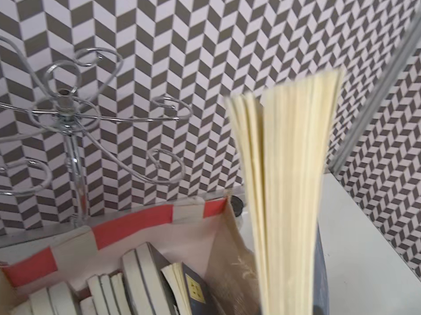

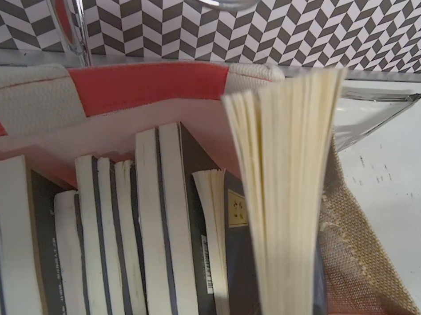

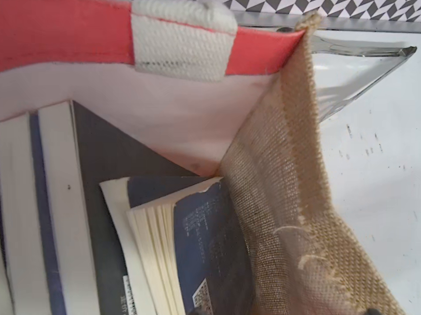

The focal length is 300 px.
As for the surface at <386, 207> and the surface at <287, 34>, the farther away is the surface at <386, 207>.
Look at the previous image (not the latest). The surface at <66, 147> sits twenty-two centimetres from the camera.
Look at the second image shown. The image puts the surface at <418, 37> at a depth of fifty-four centimetres.
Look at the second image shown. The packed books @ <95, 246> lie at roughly twenty-one centimetres from the camera.
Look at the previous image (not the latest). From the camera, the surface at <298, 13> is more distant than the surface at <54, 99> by twenty-seven centimetres.
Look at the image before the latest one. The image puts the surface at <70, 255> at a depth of twenty-one centimetres.
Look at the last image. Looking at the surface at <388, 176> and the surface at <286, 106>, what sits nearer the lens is the surface at <286, 106>.
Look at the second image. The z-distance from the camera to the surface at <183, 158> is twenty-two centimetres.
